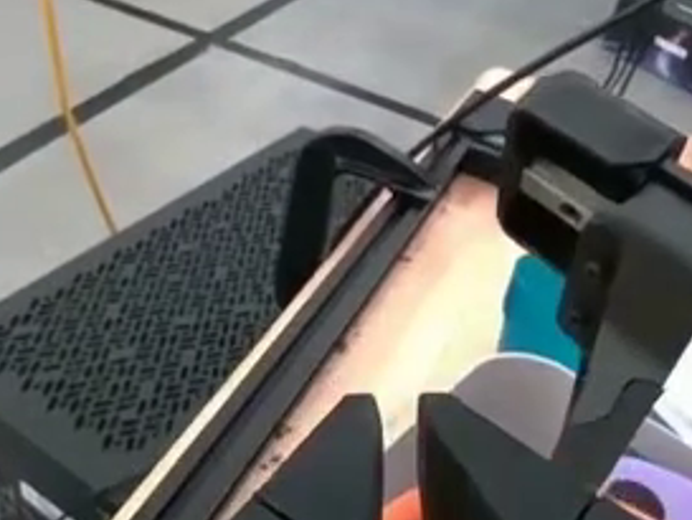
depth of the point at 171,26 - 2.297 meters
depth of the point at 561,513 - 0.071 meters
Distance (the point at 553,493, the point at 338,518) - 0.020 meters
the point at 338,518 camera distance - 0.070 meters
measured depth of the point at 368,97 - 2.204 meters
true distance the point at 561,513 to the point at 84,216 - 1.718 meters
